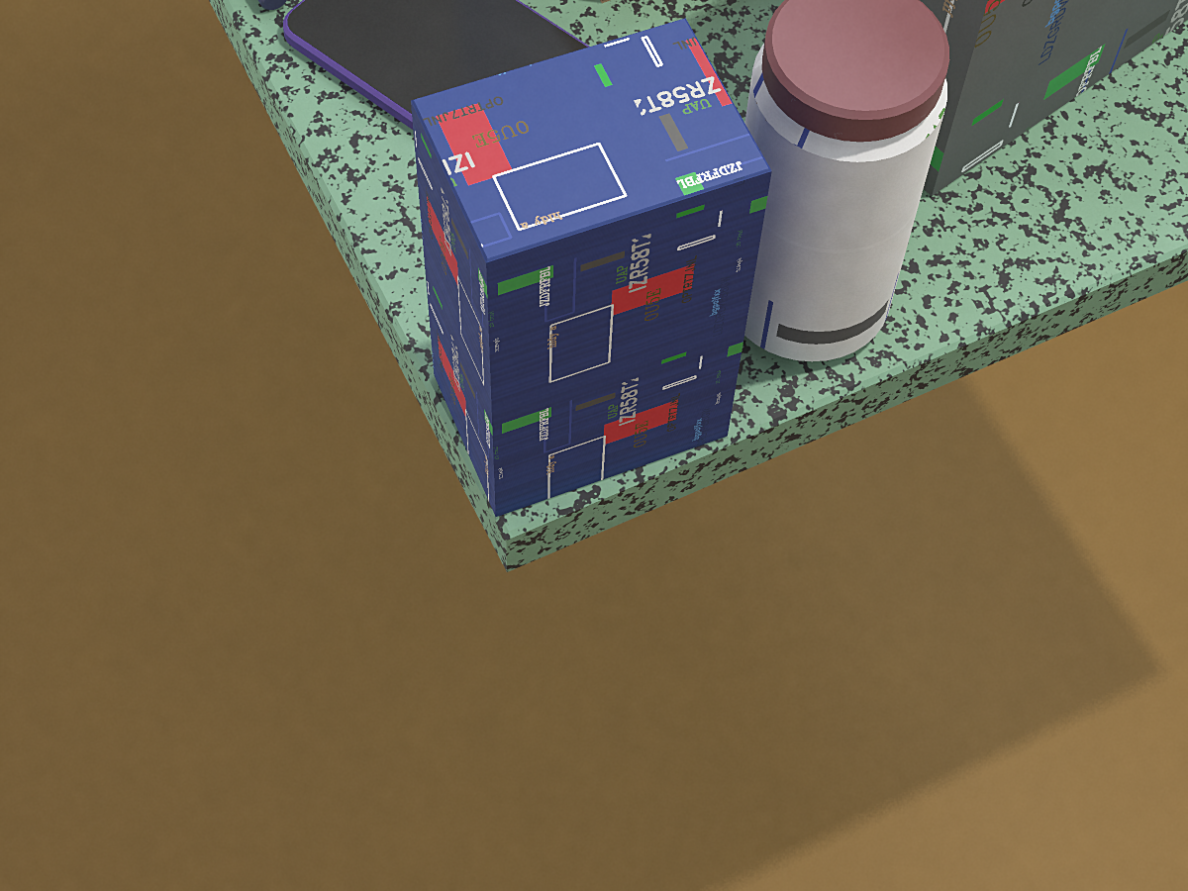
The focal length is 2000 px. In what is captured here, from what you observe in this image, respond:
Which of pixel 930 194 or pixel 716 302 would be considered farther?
pixel 930 194

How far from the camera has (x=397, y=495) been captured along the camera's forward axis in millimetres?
1609

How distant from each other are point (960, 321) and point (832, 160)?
0.144 metres

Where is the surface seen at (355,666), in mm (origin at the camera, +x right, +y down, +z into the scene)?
(-183, 170, 1535)

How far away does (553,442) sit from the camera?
2.241 ft

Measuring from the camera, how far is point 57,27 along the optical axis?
184.2 cm

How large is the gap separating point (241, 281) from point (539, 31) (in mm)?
935

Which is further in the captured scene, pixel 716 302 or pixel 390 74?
pixel 390 74

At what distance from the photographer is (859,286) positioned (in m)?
0.704

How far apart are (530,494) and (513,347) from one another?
100 mm

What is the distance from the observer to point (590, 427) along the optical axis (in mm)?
685

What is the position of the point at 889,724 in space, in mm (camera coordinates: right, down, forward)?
(225, 213, 1522)

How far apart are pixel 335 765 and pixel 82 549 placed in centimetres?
27.5

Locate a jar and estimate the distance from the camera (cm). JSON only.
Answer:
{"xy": [841, 165], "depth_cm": 64.1}

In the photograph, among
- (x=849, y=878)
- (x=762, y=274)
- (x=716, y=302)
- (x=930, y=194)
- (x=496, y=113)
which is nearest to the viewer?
(x=496, y=113)

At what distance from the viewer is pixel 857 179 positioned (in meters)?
0.647

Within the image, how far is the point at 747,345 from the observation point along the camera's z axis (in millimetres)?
753

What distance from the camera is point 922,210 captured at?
0.786 meters
